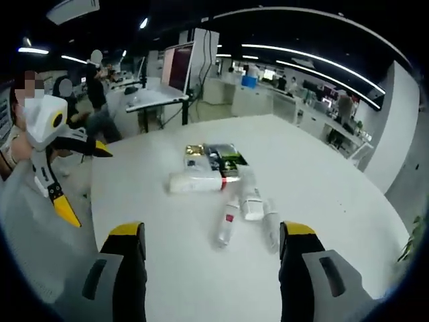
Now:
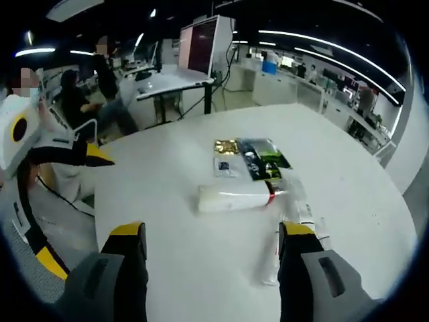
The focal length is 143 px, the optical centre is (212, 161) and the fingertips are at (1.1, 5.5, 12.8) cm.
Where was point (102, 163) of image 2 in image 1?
[105, 154]
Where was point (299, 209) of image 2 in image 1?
[248, 192]
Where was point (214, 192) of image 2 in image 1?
[180, 177]
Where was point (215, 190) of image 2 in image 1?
[181, 176]
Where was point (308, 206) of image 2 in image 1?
[257, 190]
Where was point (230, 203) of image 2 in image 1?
[192, 183]
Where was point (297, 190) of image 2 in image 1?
[249, 179]
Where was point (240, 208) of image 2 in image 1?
[202, 189]
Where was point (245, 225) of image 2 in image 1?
[206, 203]
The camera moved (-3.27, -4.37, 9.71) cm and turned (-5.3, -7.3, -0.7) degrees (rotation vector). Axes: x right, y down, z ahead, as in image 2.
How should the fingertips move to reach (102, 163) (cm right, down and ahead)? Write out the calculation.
Match in image 1: (105, 154)
Lens distortion: too large to triangulate
Depth ~ 15.5 cm
Right of the camera ~ -15.2 cm
Down from the camera ~ 0.2 cm
Offset = (right, down, depth) - fingertips = (-15.2, 0.2, 15.5) - (1.1, 5.5, 12.8) = (-16.3, -5.3, 2.7) cm
Between the fingers? no
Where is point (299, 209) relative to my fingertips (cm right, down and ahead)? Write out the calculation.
Match in image 1: (248, 192)
Lens distortion: too large to triangulate
Depth ~ 20.5 cm
Right of the camera ~ 15.2 cm
Down from the camera ~ 8.4 cm
Offset = (right, down, depth) - fingertips = (15.2, 8.4, 20.5) - (1.1, 5.5, 12.8) = (14.1, 2.9, 7.7) cm
Between the fingers? no
